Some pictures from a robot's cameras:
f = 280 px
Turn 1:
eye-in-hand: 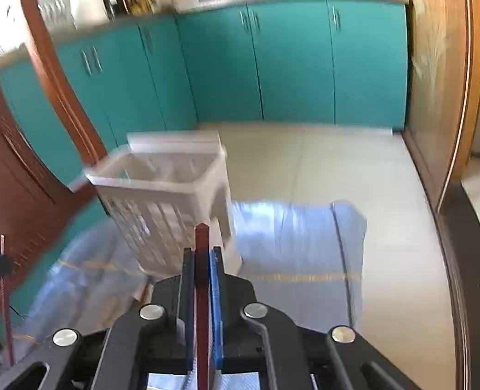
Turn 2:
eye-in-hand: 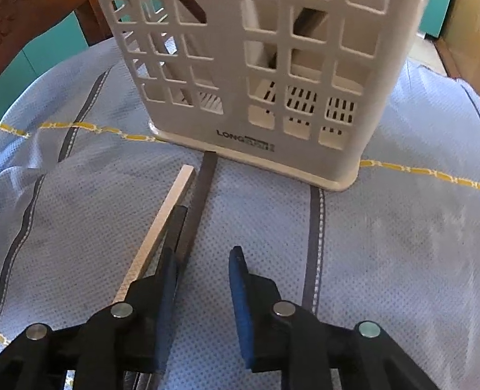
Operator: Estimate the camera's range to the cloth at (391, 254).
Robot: 11.3 centimeters
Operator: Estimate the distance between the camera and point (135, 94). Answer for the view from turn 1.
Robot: 101.8 centimeters
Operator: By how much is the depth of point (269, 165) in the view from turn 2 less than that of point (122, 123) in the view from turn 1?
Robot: 83.0 centimeters
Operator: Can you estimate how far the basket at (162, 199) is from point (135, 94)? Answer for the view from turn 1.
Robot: 95.7 centimeters
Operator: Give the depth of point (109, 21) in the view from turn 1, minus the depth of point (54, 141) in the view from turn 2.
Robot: 65.9 centimeters
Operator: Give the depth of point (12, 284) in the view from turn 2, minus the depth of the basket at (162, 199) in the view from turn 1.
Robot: -12.1 centimeters
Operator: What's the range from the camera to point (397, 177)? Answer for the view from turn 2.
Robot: 13.1 centimeters
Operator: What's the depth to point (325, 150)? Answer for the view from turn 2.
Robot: 11.3 centimeters
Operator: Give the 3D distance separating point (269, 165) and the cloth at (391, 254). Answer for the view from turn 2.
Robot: 7.2 centimeters
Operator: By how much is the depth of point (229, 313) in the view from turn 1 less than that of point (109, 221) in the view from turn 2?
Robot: 3.9 centimeters
